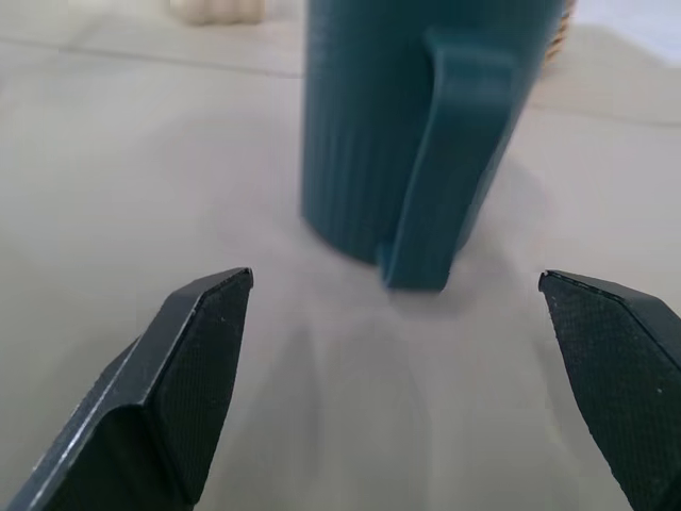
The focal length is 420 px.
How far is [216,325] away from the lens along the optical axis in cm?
7.8

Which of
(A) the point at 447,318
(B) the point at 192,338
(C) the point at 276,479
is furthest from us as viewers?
(A) the point at 447,318

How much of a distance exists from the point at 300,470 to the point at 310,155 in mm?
103

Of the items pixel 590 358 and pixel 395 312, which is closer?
pixel 590 358

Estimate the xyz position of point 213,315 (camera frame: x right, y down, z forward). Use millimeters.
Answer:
(-22, 11, 77)

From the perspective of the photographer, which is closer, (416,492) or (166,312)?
(166,312)

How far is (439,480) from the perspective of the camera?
0.337 ft

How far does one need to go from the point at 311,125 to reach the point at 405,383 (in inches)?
3.58

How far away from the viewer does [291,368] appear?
0.119 metres

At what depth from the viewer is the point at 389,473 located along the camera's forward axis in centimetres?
10.3

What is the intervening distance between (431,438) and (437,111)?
0.270 feet

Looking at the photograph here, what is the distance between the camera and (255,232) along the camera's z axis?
0.161 metres

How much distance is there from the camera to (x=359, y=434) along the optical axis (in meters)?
0.109

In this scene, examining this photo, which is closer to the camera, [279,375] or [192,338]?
[192,338]

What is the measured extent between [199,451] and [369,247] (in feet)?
0.324

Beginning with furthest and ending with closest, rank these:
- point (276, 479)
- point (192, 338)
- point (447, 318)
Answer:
1. point (447, 318)
2. point (276, 479)
3. point (192, 338)

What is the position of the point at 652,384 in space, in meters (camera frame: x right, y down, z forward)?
(0.050, 0.021, 0.066)

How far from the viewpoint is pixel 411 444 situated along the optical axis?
10.8 cm

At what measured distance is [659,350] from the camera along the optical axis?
0.065 metres

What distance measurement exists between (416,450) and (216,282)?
0.068m

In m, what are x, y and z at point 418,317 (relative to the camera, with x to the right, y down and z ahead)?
(0.027, 0.020, 0.137)

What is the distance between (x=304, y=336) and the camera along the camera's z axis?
128 mm
